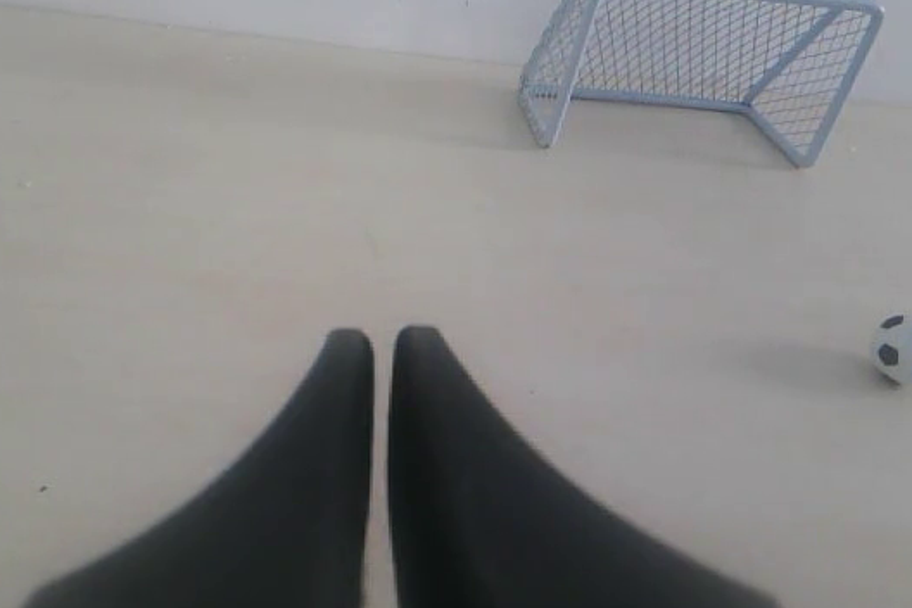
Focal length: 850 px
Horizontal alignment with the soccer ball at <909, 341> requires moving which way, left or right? right
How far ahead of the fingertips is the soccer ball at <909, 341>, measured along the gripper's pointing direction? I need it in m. approximately 0.255 m
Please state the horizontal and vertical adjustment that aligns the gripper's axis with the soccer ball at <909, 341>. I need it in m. right 0.244 m; down 0.130 m
